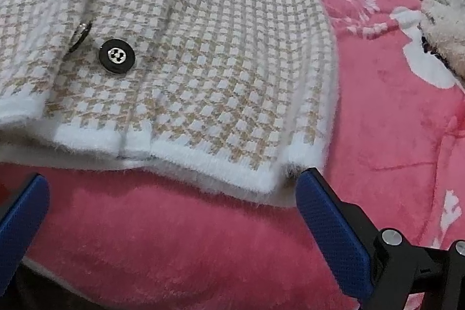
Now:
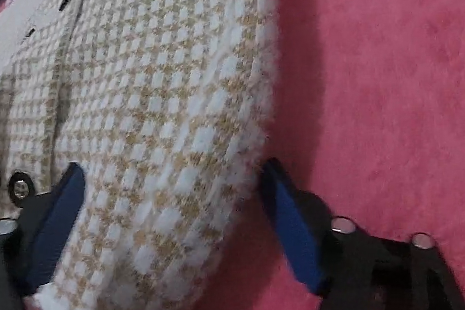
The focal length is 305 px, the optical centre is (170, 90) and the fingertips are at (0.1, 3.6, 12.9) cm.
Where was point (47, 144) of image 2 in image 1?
[158, 34]
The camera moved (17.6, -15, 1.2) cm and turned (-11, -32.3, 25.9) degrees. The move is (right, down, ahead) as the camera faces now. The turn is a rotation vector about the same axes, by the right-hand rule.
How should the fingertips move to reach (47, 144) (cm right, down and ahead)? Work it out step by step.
Same point in image 1: (158, 34)
Lens distortion: significant, but it mostly cancels in the depth
Corrected for the turn = (158, 34) rotated by (11, 32.3, -25.9) degrees = (299, -71)
Shift in x = 299 - 47 = 252 px
Pixels from centre = 299 - 170 = 129 px
Depth = (focal length * move right - pixels from centre * move ahead) / shift = (305 * 17.6 - 129 * 1.2) / 252 = (5368 - 154.8) / 252 = 5213.2 / 252 = 20.7 cm
Right of the camera ~ -8.9 cm
Down from the camera ~ 3.9 cm
Offset = (right, down, depth) - fingertips = (-8.9, 3.9, 20.7) - (0.1, 3.6, 12.9) = (-9.0, 0.3, 7.8) cm
Between the fingers? no
